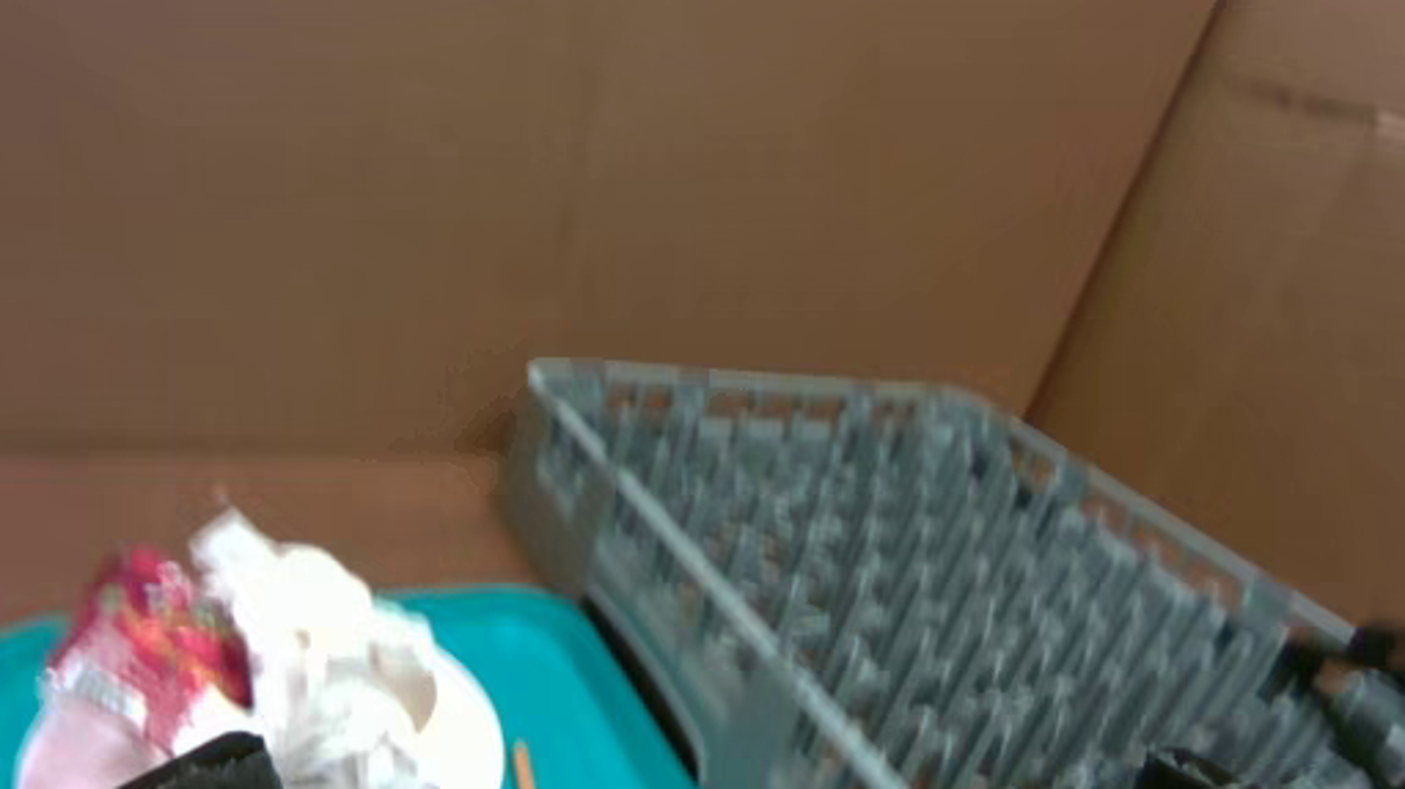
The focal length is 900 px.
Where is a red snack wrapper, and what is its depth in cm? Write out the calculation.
Location: (149, 652)
Edge pixels: (81, 608), (252, 703)
Apparent span = √((252 - 81)² + (703 - 608)²) = 196 px
Physical span ≈ 7.1 cm
Depth = focal length × physical span / apparent span = 900 × 7.1 / 196 = 32.6 cm
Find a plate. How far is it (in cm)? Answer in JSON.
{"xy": [83, 754], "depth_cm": 35.8}
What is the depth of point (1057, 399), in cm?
107.7
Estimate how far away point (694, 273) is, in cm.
74.6
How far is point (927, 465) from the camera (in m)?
0.871
